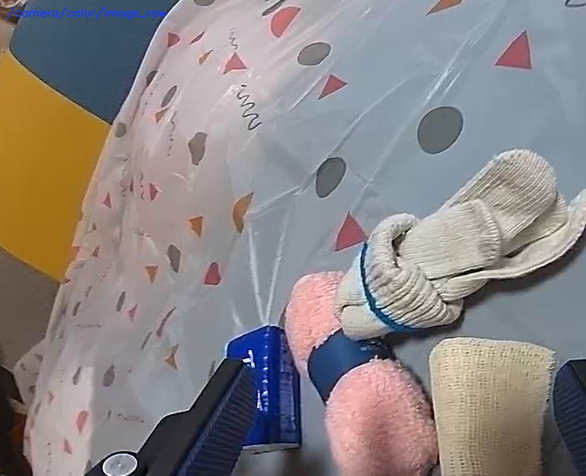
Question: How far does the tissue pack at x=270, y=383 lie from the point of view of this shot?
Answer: Approx. 28.6 centimetres.

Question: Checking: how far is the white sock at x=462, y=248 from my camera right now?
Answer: Approx. 18.8 centimetres.

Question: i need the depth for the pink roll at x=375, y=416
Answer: Approx. 19.8 centimetres.

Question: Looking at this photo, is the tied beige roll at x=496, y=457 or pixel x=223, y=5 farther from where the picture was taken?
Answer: Pixel x=223, y=5.

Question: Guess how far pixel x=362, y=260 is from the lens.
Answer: Approx. 22.1 centimetres.

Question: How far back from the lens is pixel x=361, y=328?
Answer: Approx. 22.0 centimetres.

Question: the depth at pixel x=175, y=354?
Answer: Approx. 44.9 centimetres.

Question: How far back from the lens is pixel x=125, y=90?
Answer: Approx. 86.7 centimetres.

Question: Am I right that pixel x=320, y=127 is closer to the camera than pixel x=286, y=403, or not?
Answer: No.

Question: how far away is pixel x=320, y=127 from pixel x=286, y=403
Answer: Approx. 20.3 centimetres.

